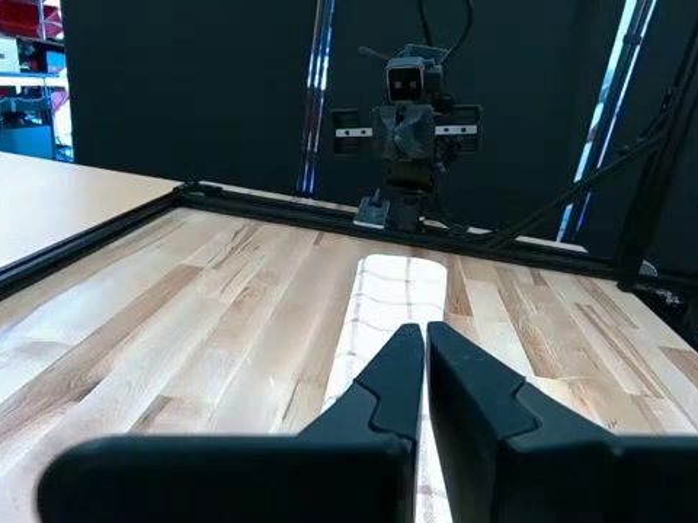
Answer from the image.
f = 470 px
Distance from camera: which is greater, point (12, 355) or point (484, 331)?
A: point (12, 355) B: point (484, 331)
B
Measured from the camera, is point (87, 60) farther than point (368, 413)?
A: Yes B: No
A
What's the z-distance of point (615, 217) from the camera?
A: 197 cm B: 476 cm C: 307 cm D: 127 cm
D
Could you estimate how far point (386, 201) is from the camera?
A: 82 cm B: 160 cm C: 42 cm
A
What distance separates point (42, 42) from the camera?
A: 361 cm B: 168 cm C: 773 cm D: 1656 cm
A
